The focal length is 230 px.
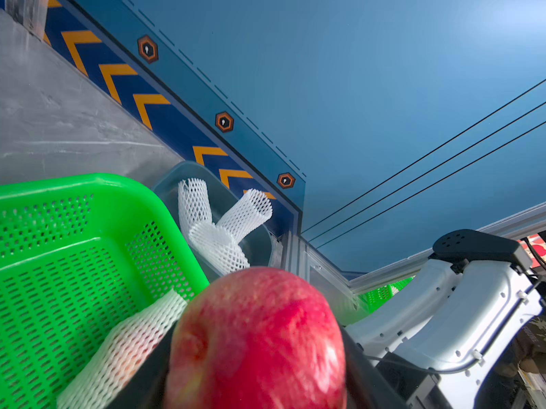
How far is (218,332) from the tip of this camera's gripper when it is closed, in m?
0.039

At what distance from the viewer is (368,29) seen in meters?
0.382

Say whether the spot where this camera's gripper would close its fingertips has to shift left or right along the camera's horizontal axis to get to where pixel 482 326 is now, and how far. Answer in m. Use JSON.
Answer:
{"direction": "right", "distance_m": 0.255}

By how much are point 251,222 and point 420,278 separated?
0.298 meters

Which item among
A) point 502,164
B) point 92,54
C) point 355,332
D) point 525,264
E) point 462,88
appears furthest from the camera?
point 502,164

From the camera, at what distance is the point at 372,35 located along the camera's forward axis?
386 millimetres

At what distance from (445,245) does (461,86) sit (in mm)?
257

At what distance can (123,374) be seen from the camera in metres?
0.217

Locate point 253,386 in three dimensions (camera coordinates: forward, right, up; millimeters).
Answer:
(53, -5, -39)

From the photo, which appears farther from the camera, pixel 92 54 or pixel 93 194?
pixel 92 54

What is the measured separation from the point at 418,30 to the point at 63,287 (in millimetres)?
605

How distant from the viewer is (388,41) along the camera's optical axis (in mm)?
389

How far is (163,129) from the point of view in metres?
0.534

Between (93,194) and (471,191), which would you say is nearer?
(93,194)

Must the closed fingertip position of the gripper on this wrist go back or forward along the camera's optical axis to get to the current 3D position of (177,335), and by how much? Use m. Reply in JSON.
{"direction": "back", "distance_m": 0.028}

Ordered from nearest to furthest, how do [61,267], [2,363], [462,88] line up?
[2,363]
[61,267]
[462,88]

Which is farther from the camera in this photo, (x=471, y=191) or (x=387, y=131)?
(x=471, y=191)

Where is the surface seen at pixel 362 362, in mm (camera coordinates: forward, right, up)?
(68, 25, -42)

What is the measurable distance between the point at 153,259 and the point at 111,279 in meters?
0.060

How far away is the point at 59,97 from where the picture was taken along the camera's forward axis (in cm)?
36.4

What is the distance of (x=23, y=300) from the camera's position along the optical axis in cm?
22.7

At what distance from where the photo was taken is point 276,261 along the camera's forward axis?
564mm

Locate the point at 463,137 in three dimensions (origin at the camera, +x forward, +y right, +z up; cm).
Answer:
(46.7, 36.5, 12.1)

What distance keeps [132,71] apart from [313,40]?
373mm

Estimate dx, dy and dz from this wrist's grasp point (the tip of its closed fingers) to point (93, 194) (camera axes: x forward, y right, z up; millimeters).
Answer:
(157, -204, 60)

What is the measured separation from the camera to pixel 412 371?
27.3 centimetres

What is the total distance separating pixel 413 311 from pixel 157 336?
14.46 inches
